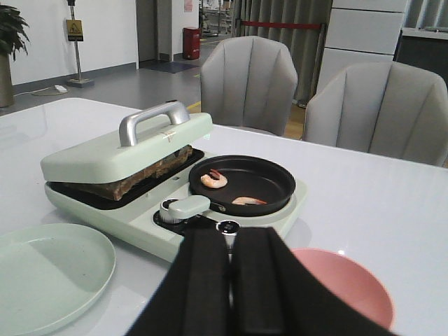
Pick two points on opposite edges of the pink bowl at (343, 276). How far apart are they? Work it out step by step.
Actual size ≈ 11.5 cm
Edges: (306, 248), (393, 314)
Size in pixels = √((393 - 306)² + (314 - 248)²) = 109 px
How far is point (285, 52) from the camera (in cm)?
171.6
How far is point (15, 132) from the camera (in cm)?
84.8
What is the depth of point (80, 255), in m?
0.459
